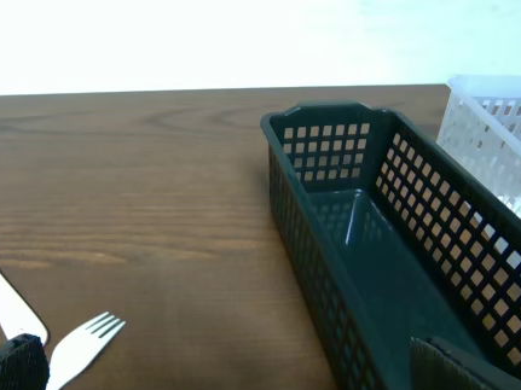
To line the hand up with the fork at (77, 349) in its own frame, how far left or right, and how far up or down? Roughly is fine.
left by 4 inches, down by 5 inches

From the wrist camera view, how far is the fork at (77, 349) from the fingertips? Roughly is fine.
8 inches

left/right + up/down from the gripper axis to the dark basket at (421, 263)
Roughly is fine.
right by 6 inches, down by 4 inches

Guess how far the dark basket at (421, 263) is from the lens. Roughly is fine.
13 inches

